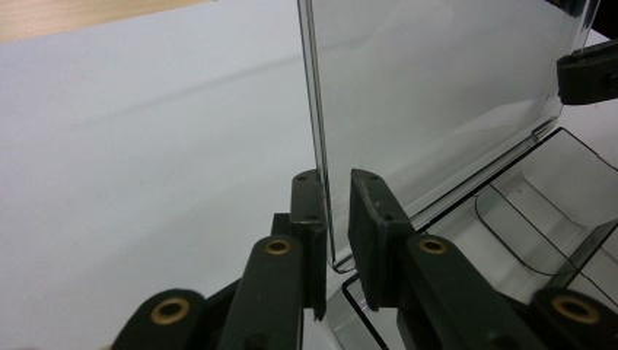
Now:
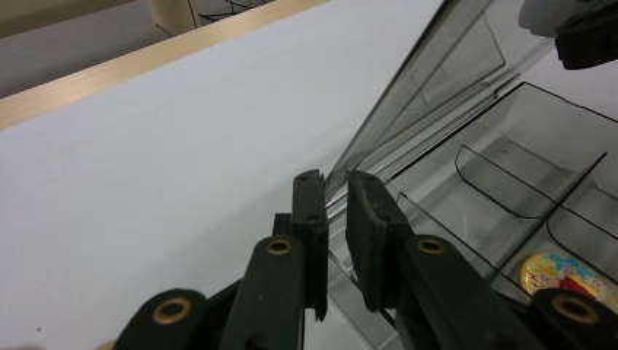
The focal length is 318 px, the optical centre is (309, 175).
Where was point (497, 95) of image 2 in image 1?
[537, 138]
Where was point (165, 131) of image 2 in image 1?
[152, 100]
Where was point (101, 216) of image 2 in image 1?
[64, 200]
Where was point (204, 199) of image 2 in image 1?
[195, 196]
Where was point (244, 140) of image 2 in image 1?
[246, 128]
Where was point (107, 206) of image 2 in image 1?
[72, 187]
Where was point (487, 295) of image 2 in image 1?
on the gripper
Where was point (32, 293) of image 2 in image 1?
out of view
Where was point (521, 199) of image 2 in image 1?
[532, 248]
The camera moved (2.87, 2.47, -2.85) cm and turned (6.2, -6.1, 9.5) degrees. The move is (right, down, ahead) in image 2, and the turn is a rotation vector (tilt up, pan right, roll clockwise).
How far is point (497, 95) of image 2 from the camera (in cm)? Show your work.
In image 1: (537, 138)
Lens distortion: small
Corrected for the turn = (537, 138) rotated by (-6.2, 6.1, -9.5) degrees = (581, 128)
Parallax in x = 581 - 497 = 84 px
Pixels from centre = 581 - 309 = 272 px
Depth = (focal length * move right - pixels from centre * move ahead) / parallax = (318 * 2.87 - 272 * (-2.85)) / 84 = (912.66 - (-775.2)) / 84 = 1687.86 / 84 = 20.1 cm
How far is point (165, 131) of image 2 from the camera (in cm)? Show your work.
In image 1: (152, 100)
Lens distortion: small
Corrected for the turn = (152, 100) rotated by (-6.2, 6.1, -9.5) degrees = (187, 160)
Parallax in y = 160 - 131 = 29 px
Pixels from centre = 160 - 175 = -15 px
Depth = (focal length * move down - pixels from centre * move ahead) / parallax = (318 * 2.47 - (-15) * (-2.85)) / 29 = (785.46 - 42.75) / 29 = 742.71 / 29 = 25.6 cm
